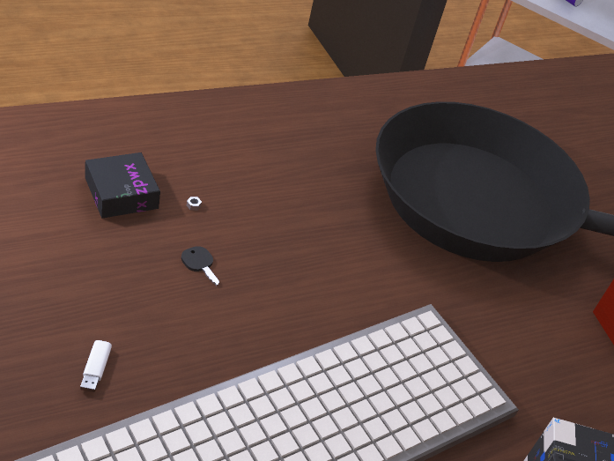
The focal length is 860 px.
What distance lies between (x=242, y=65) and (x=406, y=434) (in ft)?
5.887

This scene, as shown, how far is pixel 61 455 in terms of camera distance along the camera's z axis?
2.082ft

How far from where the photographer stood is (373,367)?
747mm

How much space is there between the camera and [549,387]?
2.593 ft

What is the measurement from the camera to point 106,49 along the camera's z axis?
7.549ft

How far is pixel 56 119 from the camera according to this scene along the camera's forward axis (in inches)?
36.58

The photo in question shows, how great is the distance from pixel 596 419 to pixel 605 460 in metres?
0.129

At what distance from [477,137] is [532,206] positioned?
0.114 metres

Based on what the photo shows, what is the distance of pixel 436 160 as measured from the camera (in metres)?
0.997

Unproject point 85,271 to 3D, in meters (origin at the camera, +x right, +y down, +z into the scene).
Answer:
(-0.202, 0.037, 0.786)

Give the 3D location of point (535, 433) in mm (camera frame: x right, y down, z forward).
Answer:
(199, 177, 750)

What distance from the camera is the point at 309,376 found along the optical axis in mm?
731

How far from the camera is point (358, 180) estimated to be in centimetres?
95.2

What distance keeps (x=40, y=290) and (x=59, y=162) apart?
17.3cm

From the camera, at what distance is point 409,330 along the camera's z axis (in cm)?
78.5

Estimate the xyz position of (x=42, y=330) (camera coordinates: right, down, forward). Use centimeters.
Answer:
(-22.3, 8.5, 73.0)
